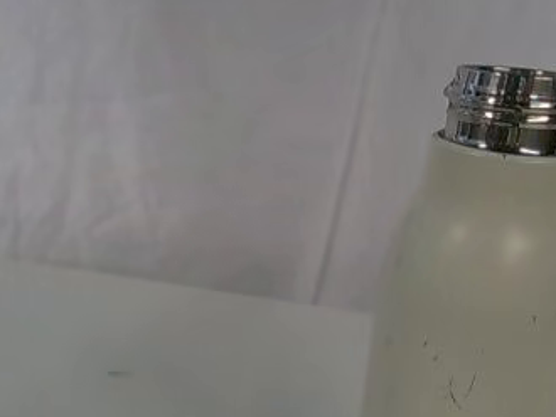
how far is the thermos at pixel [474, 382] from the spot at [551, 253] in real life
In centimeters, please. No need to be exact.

They're about 5cm apart.

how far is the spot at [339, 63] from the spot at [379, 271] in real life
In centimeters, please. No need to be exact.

They're about 19cm apart.

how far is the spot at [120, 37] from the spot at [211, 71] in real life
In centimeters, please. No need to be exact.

They're about 9cm apart.

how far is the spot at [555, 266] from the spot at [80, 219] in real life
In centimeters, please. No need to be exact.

They're about 56cm apart.

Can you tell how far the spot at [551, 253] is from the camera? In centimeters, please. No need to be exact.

Approximately 20cm.

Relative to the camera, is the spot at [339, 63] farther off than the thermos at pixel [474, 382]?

Yep

